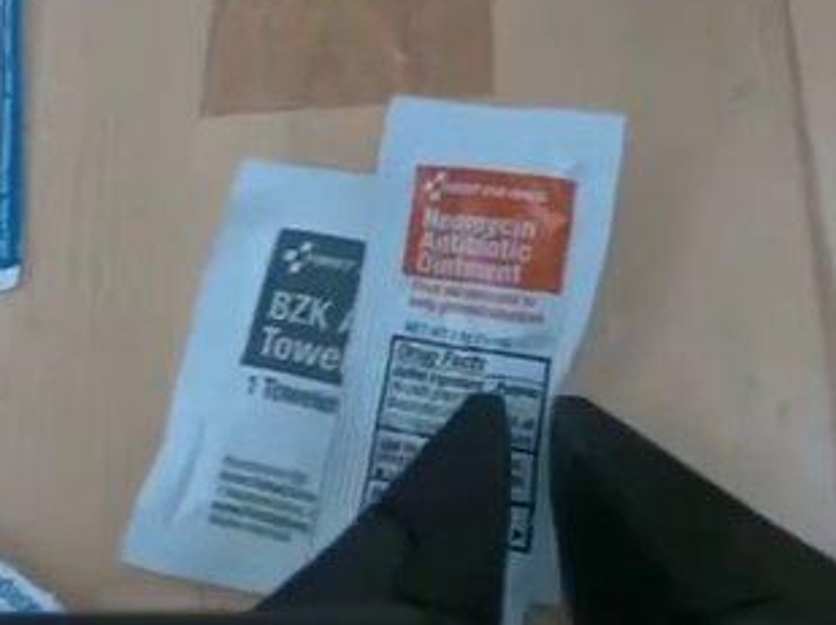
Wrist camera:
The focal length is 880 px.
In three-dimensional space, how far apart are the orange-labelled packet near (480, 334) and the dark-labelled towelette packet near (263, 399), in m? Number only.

0.027

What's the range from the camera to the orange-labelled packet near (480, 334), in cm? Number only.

10.2

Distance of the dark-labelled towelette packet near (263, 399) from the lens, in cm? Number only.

10.3

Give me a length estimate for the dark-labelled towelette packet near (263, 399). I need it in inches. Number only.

2.0

